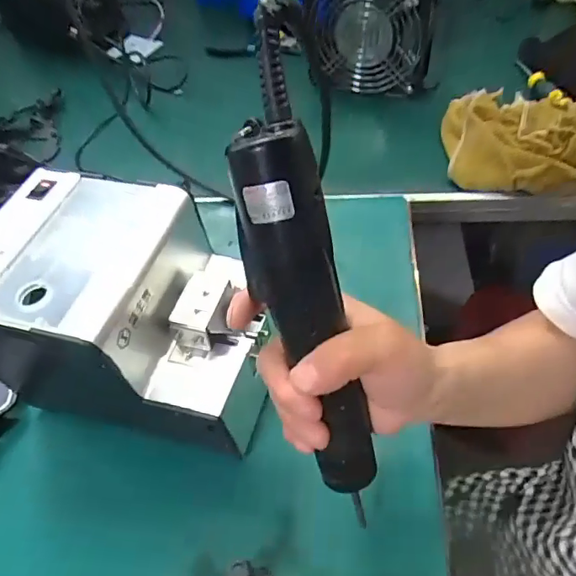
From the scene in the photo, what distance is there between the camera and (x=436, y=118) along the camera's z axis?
0.653m

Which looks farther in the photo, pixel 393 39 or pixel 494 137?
pixel 393 39

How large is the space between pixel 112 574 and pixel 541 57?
67.9 centimetres

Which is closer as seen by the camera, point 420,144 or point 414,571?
point 414,571

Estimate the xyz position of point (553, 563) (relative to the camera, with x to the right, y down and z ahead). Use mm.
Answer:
(164, 170, 290)

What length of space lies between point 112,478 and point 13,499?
0.235ft

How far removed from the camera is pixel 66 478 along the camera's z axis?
0.368 meters

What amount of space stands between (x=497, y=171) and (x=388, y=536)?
0.361 metres

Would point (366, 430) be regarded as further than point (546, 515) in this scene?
No

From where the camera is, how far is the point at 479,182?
0.494 metres

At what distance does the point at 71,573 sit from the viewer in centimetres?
33.6

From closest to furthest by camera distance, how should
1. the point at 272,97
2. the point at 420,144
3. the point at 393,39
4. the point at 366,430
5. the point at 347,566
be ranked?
the point at 272,97, the point at 366,430, the point at 347,566, the point at 393,39, the point at 420,144

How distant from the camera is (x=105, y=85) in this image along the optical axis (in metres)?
0.748

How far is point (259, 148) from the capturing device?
0.661ft

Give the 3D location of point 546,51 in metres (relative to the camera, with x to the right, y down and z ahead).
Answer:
(0.312, -0.284, 0.576)

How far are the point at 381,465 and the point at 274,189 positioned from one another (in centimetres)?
21.3

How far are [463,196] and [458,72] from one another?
24.5 cm

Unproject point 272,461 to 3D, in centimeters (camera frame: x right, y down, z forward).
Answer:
(-1.0, 12.2, 34.2)

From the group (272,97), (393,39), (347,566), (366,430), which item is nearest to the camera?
(272,97)

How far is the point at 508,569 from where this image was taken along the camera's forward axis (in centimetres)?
35.8

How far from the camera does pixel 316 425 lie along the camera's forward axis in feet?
0.792

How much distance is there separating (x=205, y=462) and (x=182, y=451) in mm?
20

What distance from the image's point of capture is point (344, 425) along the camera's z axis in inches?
10.29
